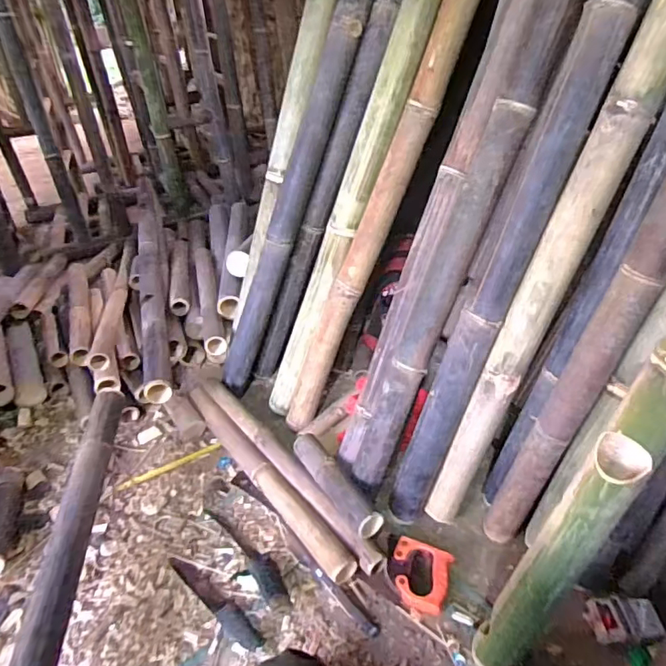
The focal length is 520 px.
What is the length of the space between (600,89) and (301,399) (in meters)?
0.817

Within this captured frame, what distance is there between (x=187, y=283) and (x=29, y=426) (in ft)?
1.961

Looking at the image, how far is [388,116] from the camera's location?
39.65 inches

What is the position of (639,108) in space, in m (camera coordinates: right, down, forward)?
(0.407, -0.298, 0.685)

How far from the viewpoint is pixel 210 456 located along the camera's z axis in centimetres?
119.2

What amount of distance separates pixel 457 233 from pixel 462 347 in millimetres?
188

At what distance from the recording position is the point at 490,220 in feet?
2.768

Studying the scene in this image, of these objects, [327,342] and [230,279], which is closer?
[327,342]

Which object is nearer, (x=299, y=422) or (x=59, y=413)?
(x=299, y=422)

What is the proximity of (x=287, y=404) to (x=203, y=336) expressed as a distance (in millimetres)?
326

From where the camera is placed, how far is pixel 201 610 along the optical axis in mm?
902

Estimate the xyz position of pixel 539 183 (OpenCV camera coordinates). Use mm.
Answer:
(306, -222, 766)

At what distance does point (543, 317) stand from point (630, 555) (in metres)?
0.429

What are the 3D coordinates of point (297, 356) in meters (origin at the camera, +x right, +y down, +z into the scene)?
(-0.084, 0.055, 1.210)

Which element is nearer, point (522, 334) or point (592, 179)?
point (592, 179)

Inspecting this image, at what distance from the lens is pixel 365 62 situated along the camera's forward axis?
1.068 m

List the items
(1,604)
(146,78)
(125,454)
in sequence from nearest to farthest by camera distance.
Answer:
(1,604), (125,454), (146,78)

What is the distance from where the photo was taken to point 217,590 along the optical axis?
92.8 centimetres

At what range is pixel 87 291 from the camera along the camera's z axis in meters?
1.582

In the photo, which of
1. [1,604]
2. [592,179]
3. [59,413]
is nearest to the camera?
[592,179]

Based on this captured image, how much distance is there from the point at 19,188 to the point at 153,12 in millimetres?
1014

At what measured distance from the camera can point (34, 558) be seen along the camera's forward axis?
40.01 inches

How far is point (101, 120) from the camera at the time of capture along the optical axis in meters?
2.524
